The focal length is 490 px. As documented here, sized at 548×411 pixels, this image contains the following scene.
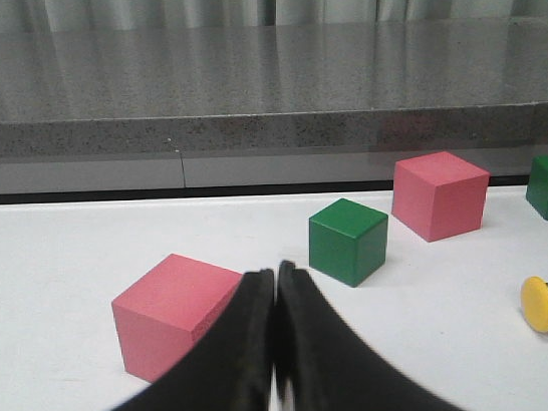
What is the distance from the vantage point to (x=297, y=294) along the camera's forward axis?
105mm

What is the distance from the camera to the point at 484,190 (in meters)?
0.461

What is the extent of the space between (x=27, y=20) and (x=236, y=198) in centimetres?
86.8

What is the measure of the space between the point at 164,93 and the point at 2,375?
365 mm

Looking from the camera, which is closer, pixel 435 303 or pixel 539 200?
pixel 435 303

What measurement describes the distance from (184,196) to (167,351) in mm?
289

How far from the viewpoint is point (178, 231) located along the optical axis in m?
0.502

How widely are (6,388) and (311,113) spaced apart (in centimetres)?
35.6

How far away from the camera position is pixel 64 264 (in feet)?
1.495

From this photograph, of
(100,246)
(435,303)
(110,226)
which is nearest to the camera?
(435,303)

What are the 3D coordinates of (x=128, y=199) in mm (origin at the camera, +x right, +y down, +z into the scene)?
(-167, -7, 569)

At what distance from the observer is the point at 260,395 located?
0.078 meters

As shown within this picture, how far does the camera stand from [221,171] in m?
0.557

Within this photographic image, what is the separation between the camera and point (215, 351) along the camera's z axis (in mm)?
82

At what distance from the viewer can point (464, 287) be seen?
0.407 meters

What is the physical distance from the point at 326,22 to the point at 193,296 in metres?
0.958

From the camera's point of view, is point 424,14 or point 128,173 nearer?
point 128,173

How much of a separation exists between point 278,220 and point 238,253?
71 millimetres

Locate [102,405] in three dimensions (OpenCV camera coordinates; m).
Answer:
(-0.107, 0.125, 0.316)

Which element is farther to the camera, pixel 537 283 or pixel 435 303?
pixel 435 303

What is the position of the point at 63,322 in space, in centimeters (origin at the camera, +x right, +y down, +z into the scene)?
(-16.2, 9.0, 38.7)

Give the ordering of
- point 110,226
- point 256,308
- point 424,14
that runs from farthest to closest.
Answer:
point 424,14 > point 110,226 > point 256,308

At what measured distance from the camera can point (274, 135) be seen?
0.525 m
